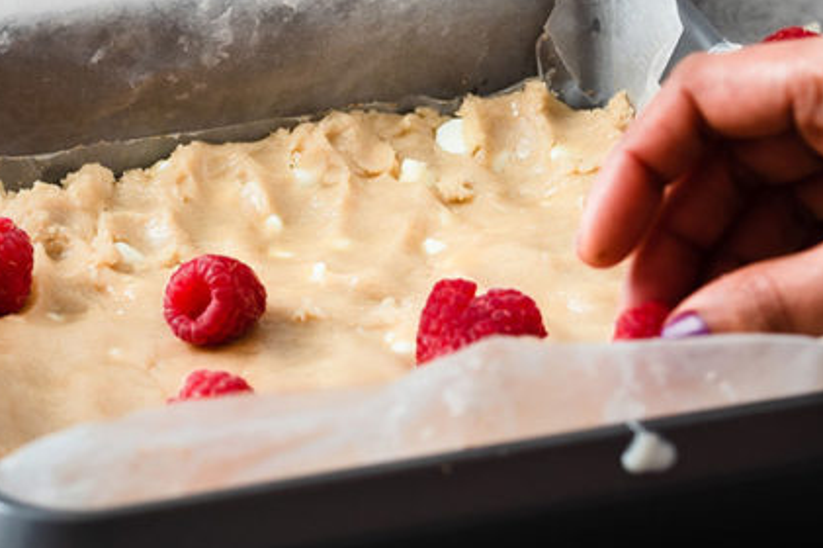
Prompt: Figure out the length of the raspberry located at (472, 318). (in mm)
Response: 25 millimetres

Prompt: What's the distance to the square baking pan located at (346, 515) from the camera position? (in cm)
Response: 63.9 centimetres

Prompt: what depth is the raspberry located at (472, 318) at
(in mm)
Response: 710 millimetres

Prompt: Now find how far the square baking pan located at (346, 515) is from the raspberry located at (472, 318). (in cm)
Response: 8.3 centimetres

